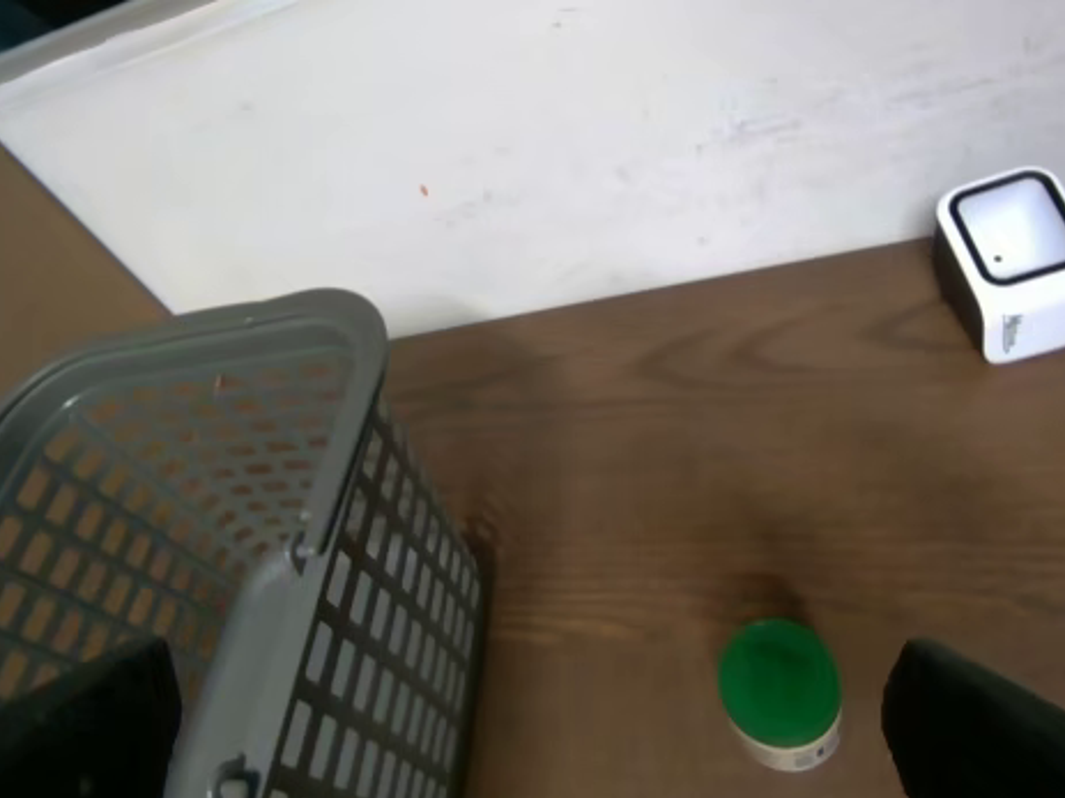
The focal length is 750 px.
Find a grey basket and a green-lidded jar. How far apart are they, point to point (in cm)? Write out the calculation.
Grey basket: pixel (185, 497), depth ≈ 57.8 cm
Green-lidded jar: pixel (778, 668), depth ≈ 41.6 cm
Offset in the image plane ≈ 41.3 cm
Depth offset = 57.8 - 41.6 = 16.2 cm
Distance = √(offset in the image plane² + depth offset²) = √(41.3² + 16.2²) = 44.4 cm
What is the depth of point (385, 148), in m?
0.64
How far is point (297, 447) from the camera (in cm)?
53.1
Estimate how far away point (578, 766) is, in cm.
49.8
